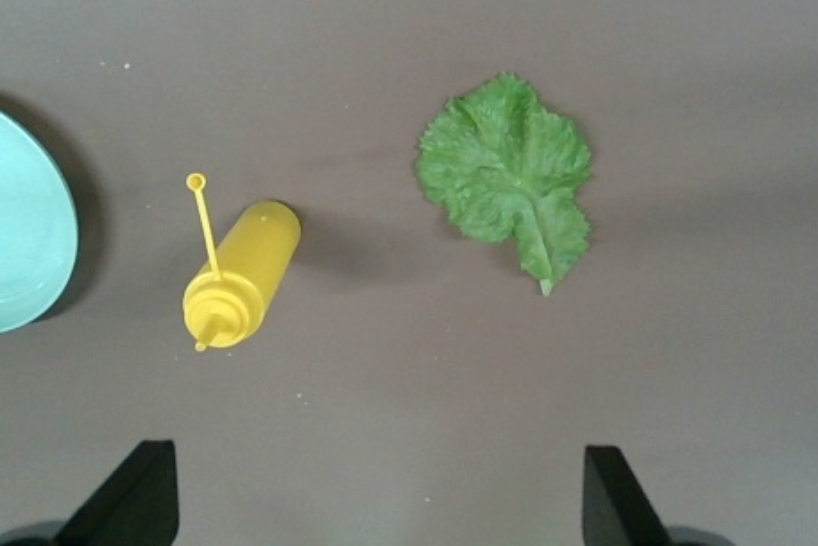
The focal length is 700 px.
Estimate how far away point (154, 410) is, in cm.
59.5
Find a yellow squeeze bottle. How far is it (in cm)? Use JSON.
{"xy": [231, 294], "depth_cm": 39.2}
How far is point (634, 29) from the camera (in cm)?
48.1
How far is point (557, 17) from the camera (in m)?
0.480
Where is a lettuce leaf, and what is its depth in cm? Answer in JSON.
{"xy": [505, 162], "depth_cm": 50.2}
